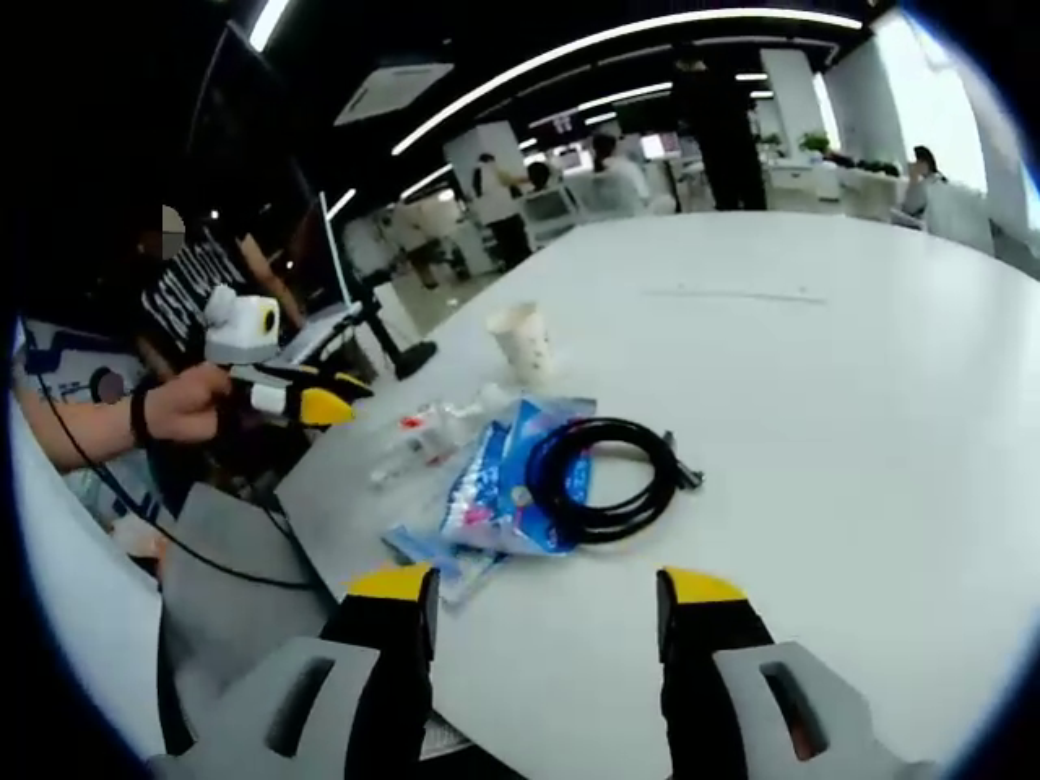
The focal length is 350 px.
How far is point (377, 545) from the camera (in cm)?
29.9
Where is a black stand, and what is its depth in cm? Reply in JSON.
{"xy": [390, 345], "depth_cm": 78.5}
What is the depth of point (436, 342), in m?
0.663
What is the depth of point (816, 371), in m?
0.259
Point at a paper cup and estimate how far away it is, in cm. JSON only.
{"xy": [522, 340], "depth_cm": 37.9}
